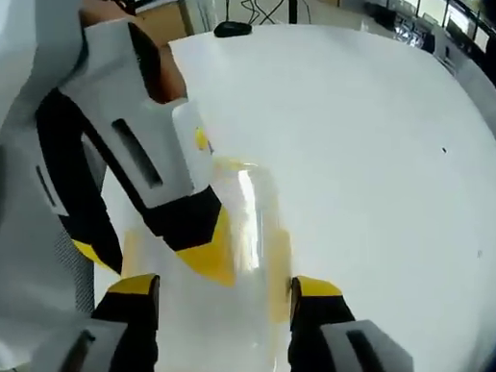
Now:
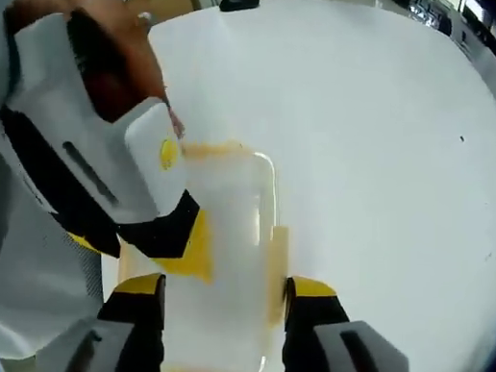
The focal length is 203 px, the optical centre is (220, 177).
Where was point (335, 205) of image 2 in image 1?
[331, 208]
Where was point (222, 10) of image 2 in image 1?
[217, 35]
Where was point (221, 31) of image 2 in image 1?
[216, 55]
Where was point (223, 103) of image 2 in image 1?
[221, 120]
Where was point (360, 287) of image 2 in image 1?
[362, 283]
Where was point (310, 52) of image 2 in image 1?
[300, 74]
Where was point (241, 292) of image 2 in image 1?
[246, 296]
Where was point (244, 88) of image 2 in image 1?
[241, 107]
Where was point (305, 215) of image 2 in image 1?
[303, 219]
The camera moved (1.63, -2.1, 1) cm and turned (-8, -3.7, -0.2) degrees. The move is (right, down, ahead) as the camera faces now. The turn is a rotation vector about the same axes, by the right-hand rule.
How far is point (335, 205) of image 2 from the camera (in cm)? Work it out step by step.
In image 1: (331, 208)
Lens distortion: too large to triangulate
Depth by eye ≈ 18.3 cm
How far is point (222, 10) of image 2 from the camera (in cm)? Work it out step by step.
In image 1: (217, 35)
Lens distortion: too large to triangulate
Depth by eye ≈ 37.7 cm
